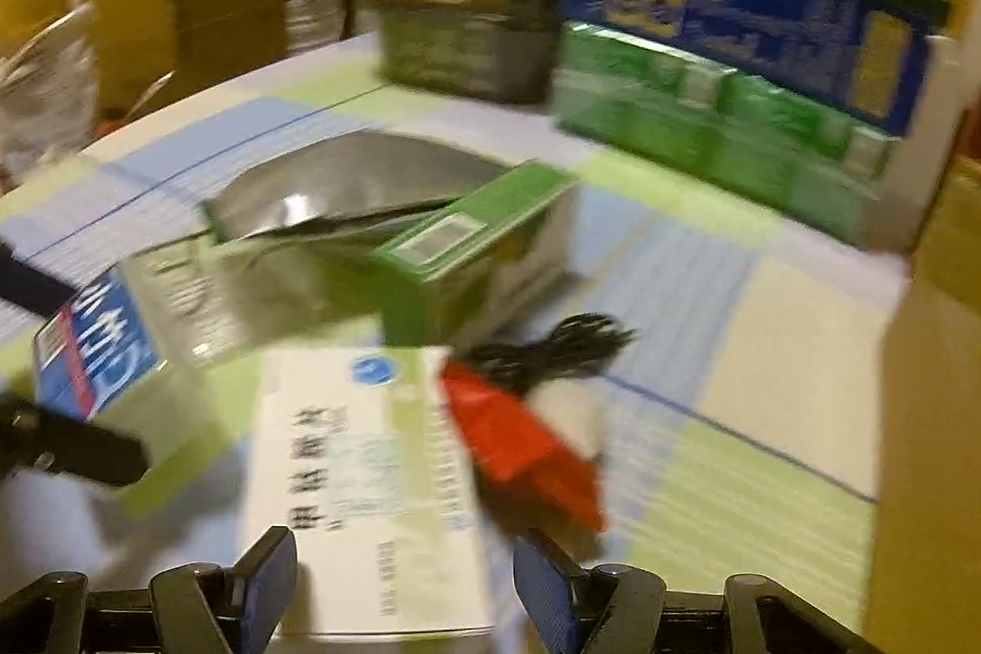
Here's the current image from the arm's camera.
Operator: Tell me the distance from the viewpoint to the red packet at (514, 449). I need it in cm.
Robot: Roughly 18.8 cm.
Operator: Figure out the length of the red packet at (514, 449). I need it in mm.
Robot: Roughly 72 mm.
